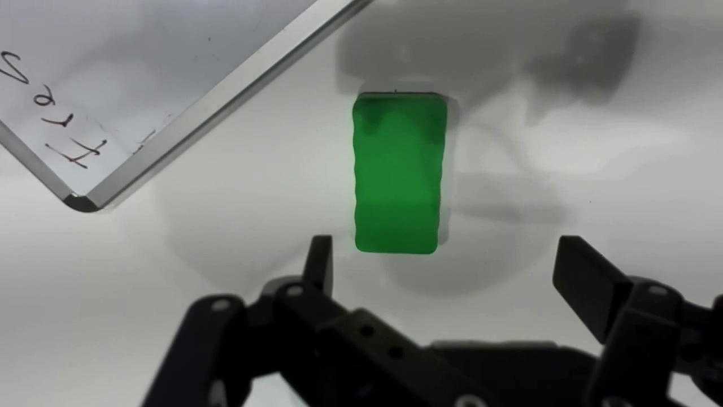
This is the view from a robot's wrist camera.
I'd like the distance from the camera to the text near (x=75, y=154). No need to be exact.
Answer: It's roughly 11 in from the lens.
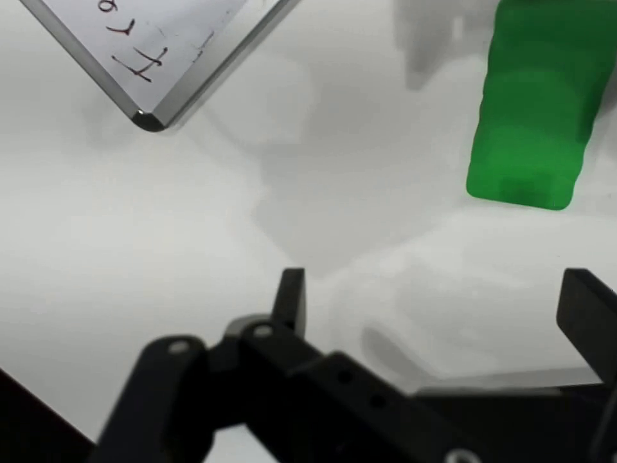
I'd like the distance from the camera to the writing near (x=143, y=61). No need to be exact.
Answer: It's roughly 12 in from the lens.
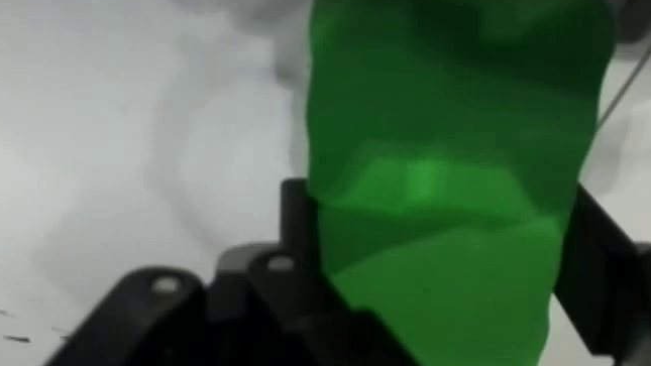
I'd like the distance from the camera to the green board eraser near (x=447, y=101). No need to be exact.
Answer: It's roughly 6 in from the lens.
